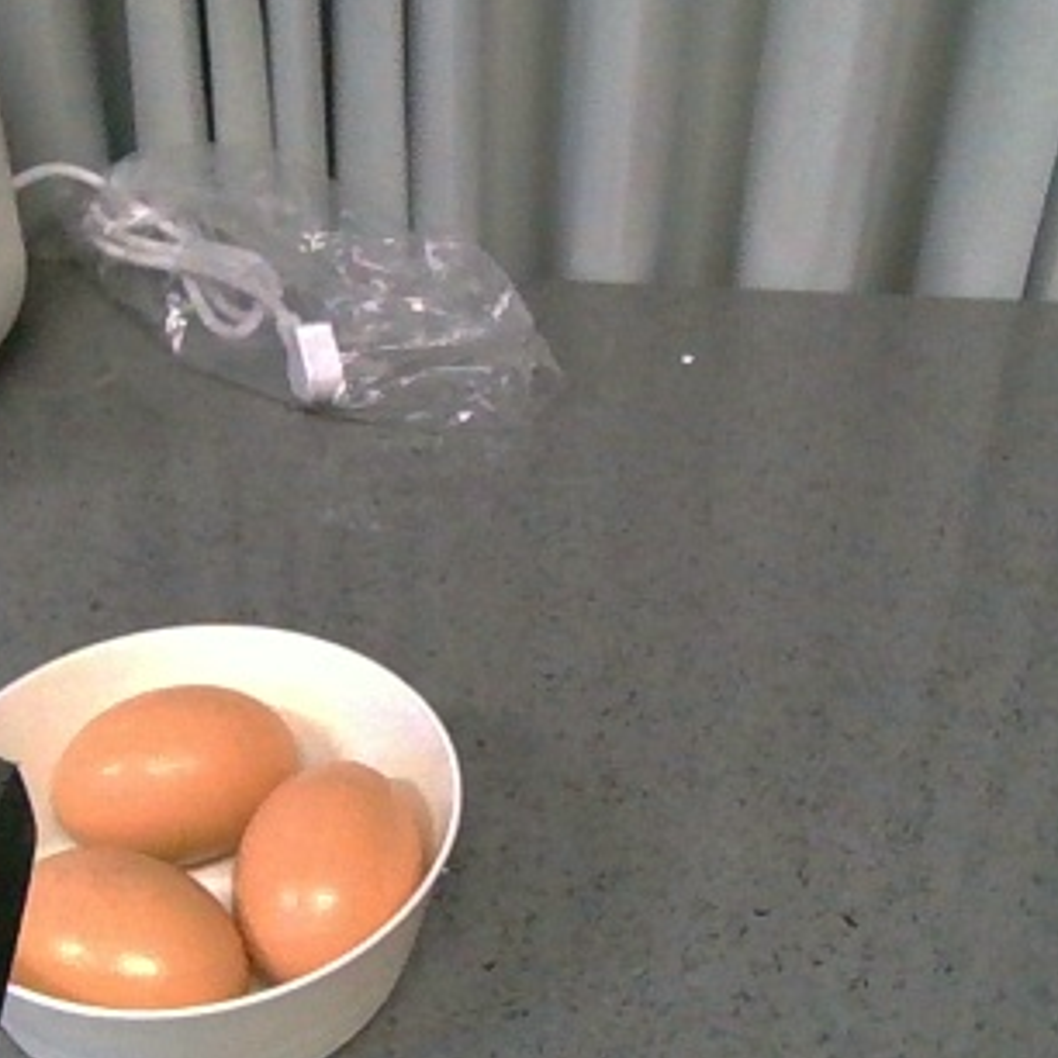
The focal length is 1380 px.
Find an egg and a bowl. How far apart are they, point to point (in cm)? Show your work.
Egg: pixel (178, 769), depth: about 31.5 cm
Bowl: pixel (388, 717), depth: about 33.3 cm
Offset in the image plane: about 4.8 cm
Depth offset = 33.3 - 31.5 = 1.8 cm
Straight-line distance = sqrt(offset in the image plane^2 + depth offset^2) = sqrt(4.8^2 + 1.8^2) = 5.1 cm
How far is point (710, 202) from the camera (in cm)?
70.5
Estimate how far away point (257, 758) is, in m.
0.322
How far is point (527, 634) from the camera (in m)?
0.430
